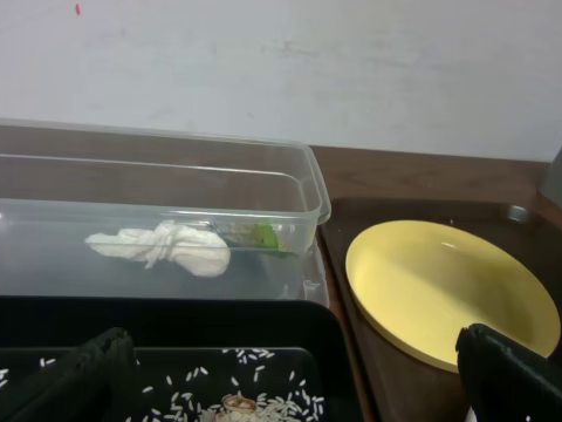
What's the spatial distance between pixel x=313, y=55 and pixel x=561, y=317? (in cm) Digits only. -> 44
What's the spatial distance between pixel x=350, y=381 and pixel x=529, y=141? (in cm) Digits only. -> 61
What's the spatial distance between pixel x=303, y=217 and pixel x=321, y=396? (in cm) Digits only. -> 12
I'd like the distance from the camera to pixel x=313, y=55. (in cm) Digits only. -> 55
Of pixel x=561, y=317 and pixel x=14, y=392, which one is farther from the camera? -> pixel x=561, y=317
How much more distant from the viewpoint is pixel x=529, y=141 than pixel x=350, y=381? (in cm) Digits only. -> 41
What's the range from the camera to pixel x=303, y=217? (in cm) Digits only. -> 26
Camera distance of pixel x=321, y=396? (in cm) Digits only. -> 25
